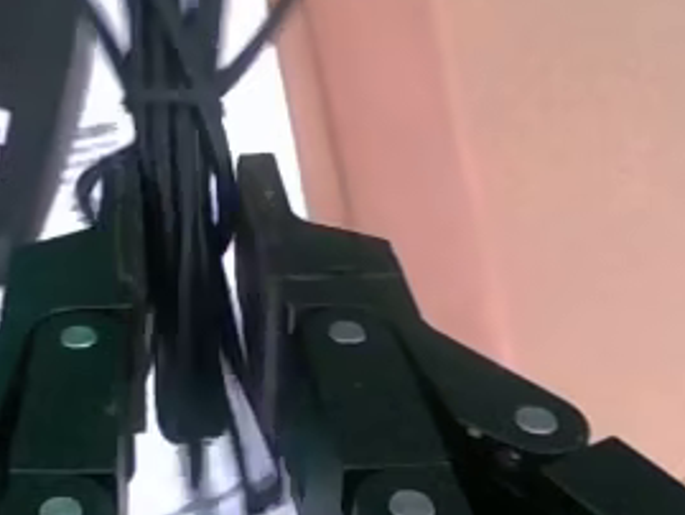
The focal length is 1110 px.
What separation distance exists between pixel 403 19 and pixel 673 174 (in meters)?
0.096

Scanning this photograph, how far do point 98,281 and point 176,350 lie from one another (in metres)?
0.027

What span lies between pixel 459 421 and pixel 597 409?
243 mm

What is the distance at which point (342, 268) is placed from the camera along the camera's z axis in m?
0.128

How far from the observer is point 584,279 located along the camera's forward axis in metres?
0.334

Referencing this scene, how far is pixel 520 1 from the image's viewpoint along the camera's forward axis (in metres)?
0.319

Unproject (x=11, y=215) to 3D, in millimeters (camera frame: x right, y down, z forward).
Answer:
(-77, -10, 251)

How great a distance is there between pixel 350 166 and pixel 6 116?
0.128m

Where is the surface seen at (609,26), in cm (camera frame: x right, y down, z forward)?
(7.5, -6.7, 33.6)

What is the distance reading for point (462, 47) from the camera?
0.310m

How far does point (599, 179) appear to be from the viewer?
335 millimetres

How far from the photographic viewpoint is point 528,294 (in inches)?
12.76

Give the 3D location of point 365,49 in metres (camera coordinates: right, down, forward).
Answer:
(0.006, -0.061, 0.330)

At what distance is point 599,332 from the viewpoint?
1.110 ft

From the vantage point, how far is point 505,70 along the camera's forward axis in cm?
31.7

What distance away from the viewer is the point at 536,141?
0.323m

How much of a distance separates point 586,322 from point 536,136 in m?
0.056
